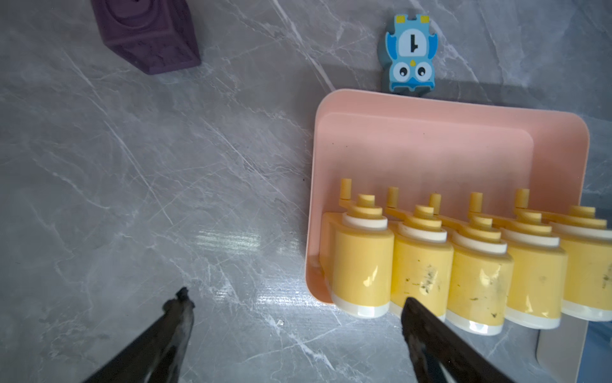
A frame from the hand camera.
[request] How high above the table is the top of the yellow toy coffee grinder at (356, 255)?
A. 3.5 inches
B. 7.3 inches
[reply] A
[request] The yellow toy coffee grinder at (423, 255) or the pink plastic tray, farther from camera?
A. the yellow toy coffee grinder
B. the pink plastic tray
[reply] B
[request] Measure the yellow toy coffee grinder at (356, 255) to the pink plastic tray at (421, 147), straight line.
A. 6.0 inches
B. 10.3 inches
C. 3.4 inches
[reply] A
